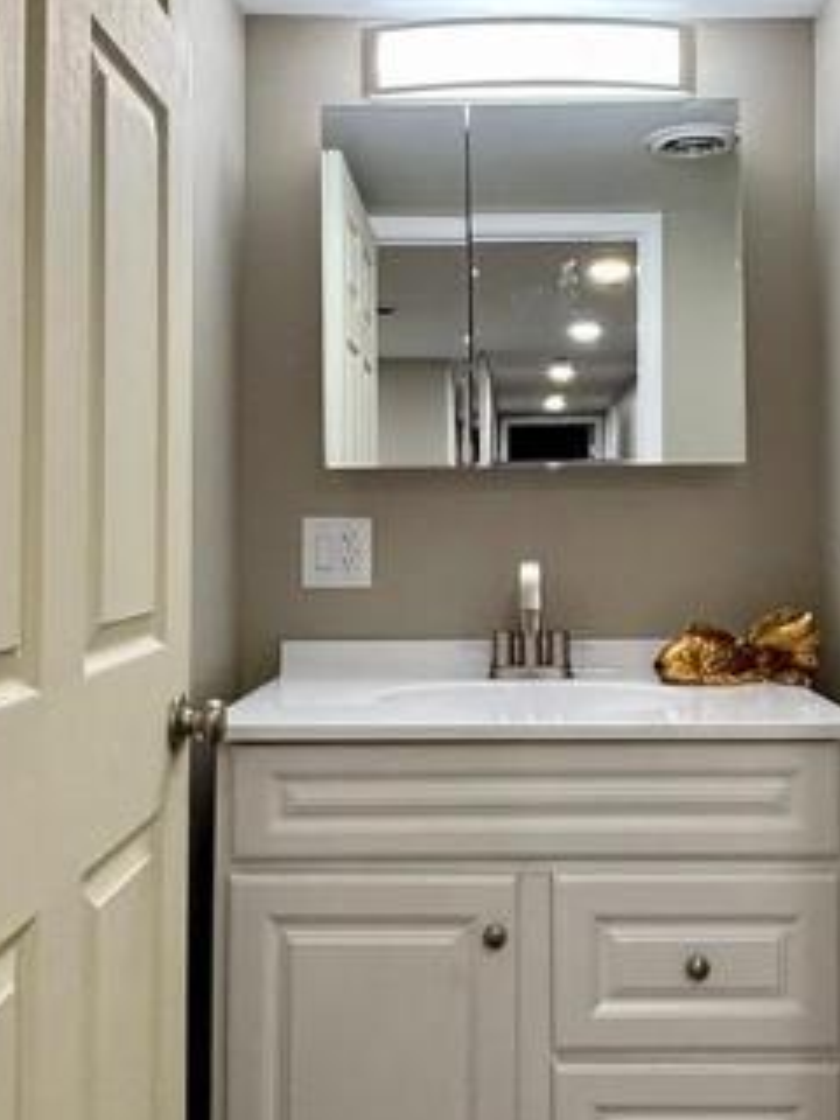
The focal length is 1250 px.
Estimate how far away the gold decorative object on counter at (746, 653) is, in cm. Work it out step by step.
Opposite edges: (657, 650), (819, 648)
True size ≈ 29.3 cm
Size in pixels = √((819 - 657)² + (650 - 648)²) = 162 px
Depth = focal length × true size / size in pixels = 1250 × 29.3 / 162 = 226.1 cm
